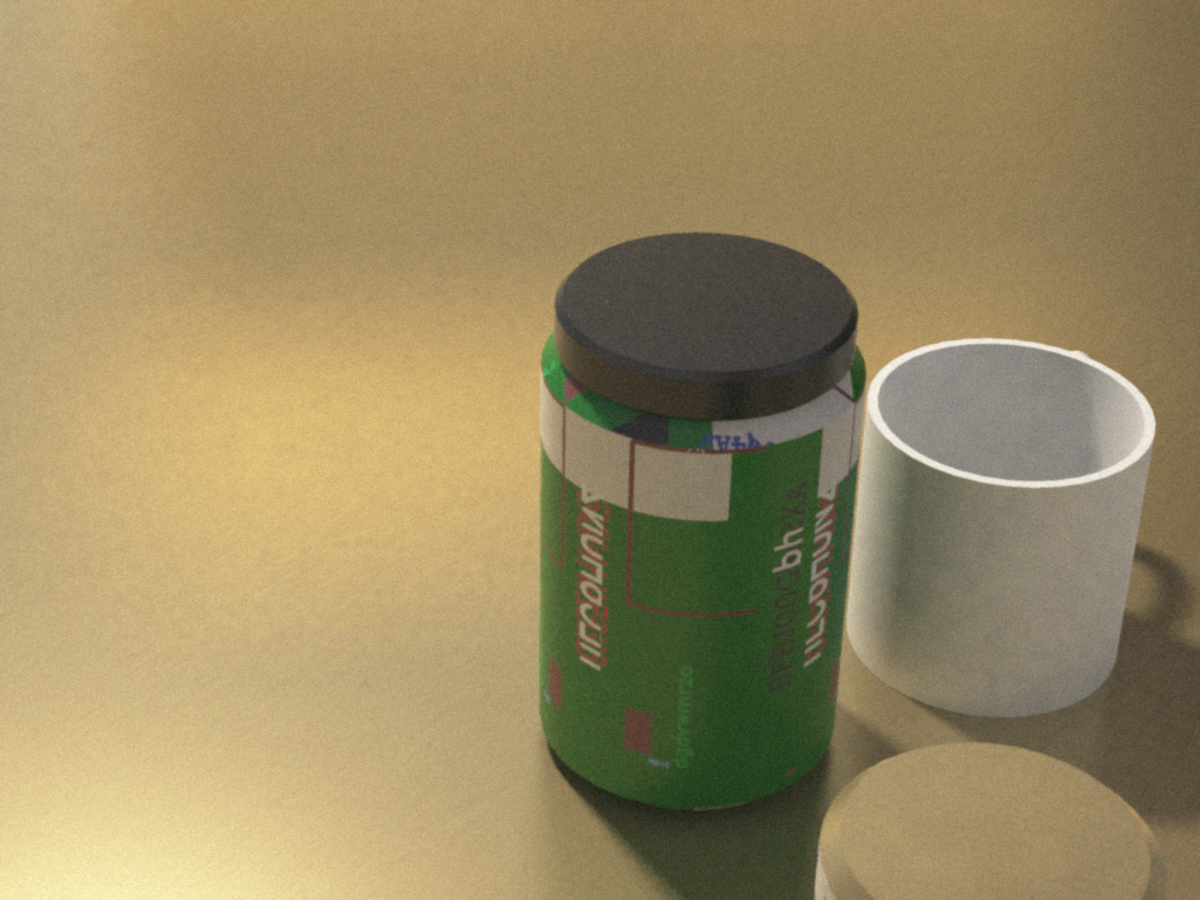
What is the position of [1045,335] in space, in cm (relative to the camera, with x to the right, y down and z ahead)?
(17.5, -4.5, 90.5)

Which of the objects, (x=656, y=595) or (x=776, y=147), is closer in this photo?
(x=656, y=595)

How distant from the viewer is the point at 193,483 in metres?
0.81

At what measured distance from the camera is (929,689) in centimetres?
70.6

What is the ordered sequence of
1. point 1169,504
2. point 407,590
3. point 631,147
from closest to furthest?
point 407,590, point 1169,504, point 631,147

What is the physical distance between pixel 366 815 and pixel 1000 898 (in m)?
0.24

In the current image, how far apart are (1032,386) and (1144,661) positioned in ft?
0.31

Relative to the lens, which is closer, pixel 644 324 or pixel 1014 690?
pixel 644 324

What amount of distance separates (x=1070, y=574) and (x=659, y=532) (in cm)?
14.2

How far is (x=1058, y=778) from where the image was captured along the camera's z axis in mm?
512

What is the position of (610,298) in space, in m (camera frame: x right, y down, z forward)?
(0.003, -0.041, 0.618)

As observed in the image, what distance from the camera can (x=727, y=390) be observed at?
0.59m

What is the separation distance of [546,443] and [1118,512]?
175 mm

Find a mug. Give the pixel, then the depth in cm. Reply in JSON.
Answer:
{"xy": [994, 551], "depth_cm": 67.2}

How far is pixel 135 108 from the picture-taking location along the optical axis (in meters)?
1.07

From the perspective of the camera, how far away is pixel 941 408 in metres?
0.74

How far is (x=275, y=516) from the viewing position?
0.79 metres

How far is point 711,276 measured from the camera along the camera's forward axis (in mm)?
630
